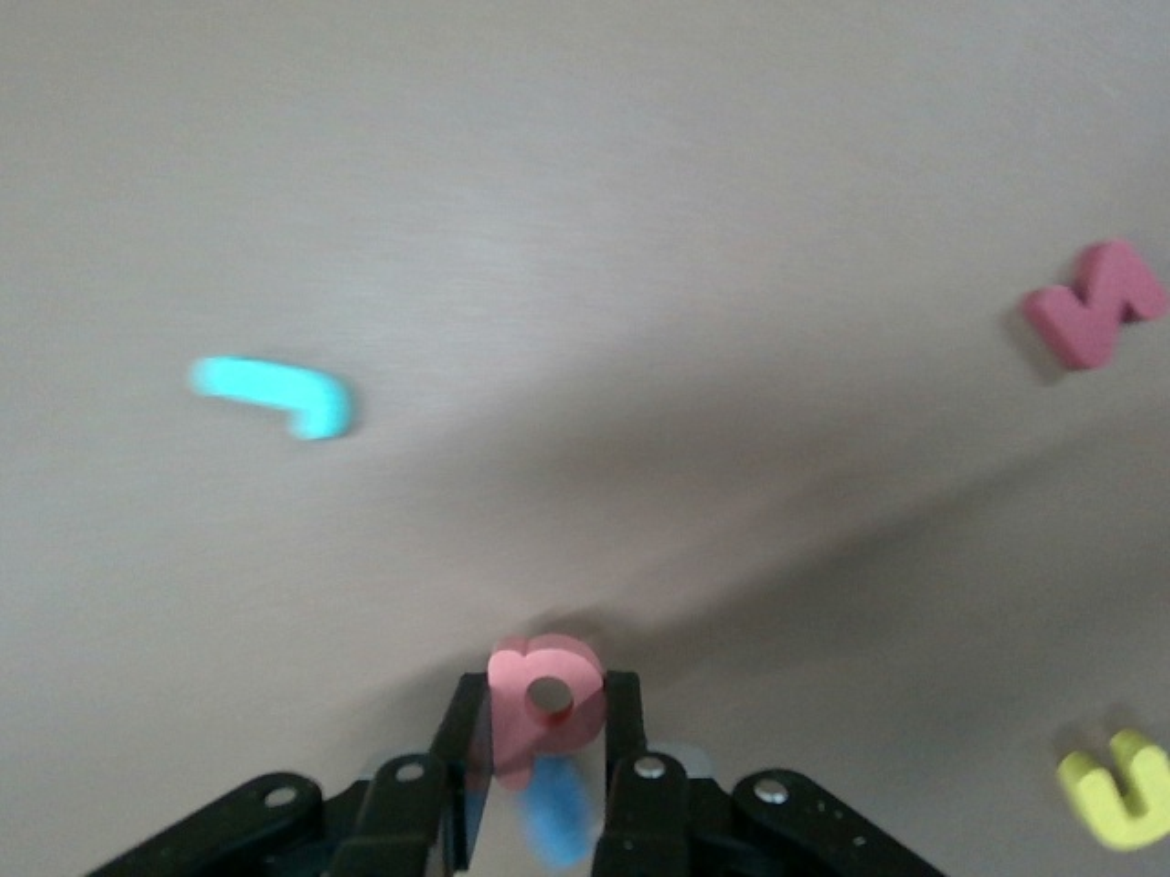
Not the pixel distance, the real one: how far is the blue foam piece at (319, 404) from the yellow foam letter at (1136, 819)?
231 mm
